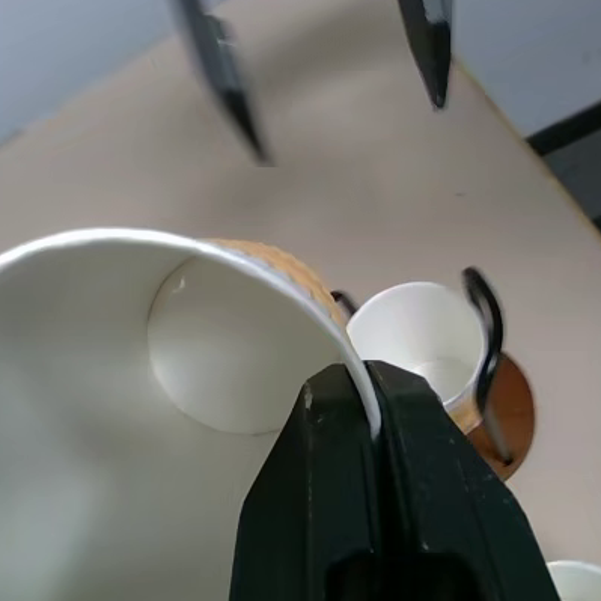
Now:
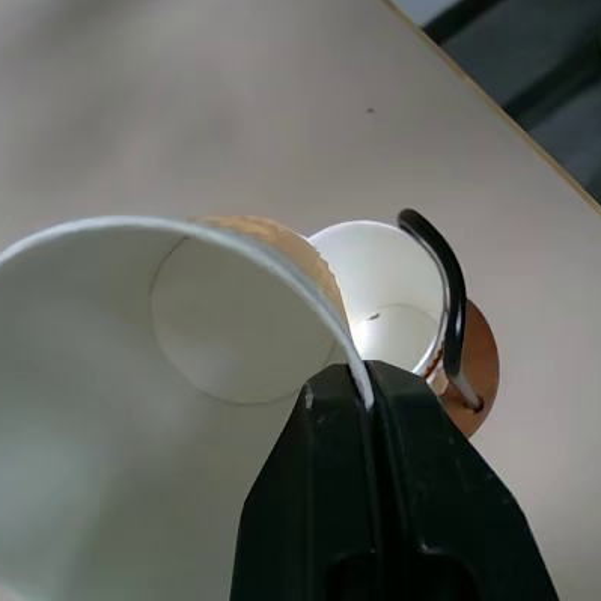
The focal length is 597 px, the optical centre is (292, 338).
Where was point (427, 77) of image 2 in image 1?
[512, 166]
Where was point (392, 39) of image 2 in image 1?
[487, 131]
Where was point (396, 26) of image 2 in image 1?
[492, 120]
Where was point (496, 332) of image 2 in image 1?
[538, 394]
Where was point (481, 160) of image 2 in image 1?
[549, 242]
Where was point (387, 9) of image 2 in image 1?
[487, 106]
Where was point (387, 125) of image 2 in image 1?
[470, 202]
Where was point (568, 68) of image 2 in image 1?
out of view
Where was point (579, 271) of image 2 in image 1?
out of view
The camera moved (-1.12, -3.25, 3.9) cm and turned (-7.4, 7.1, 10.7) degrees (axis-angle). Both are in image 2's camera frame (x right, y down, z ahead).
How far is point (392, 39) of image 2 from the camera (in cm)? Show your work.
In image 1: (487, 131)
Lens distortion: small
Without the rotation = (487, 131) rotated by (7.4, -7.1, -10.7) degrees = (367, 20)
Disparity in x = 367 - 392 = -25 px
Pixels from centre = 367 - 292 = 75 px
Depth = (focal length * move right - pixels from centre * move ahead) / disparity = (597 * (-1.12) - 75 * 3.9) / (-25) = (-668.64 - 292.5) / (-25) = -961.14 / (-25) = 38.4 cm
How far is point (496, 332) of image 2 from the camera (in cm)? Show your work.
In image 1: (538, 394)
Lens distortion: small
Without the rotation = (538, 394) rotated by (7.4, -7.1, -10.7) degrees = (454, 278)
Disparity in y = 278 - 332 = -54 px
Pixels from centre = 278 - 338 = -60 px
Depth = (focal length * move down - pixels from centre * move ahead) / disparity = (597 * (-3.25) - (-60) * 3.9) / (-54) = (-1940.25 - (-234)) / (-54) = -1706.25 / (-54) = 31.6 cm
